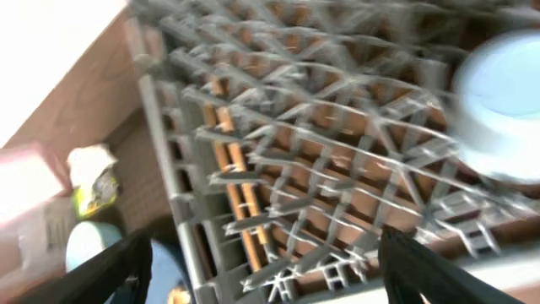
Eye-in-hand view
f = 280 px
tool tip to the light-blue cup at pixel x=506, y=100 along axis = 66 millimeters
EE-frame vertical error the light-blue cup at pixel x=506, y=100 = 37 millimeters up
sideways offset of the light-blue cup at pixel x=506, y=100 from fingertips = 122 millimeters to the right
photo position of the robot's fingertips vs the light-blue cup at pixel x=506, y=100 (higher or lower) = lower
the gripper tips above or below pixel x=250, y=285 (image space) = above
